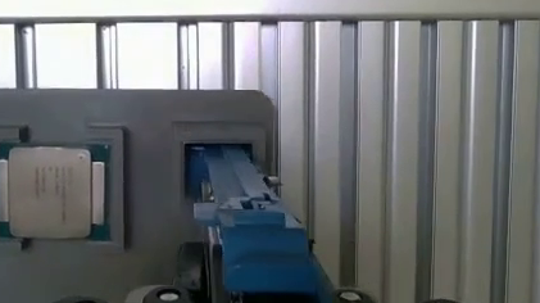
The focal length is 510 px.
(1) Tell me how wide the processor chip is.
Options: 2.1 centimetres | 3.9 centimetres | 7.4 centimetres
Solution: 3.9 centimetres
(2) What's the z-distance of the processor chip from the camera?
Options: 23.3 centimetres | 10.9 centimetres
Solution: 23.3 centimetres
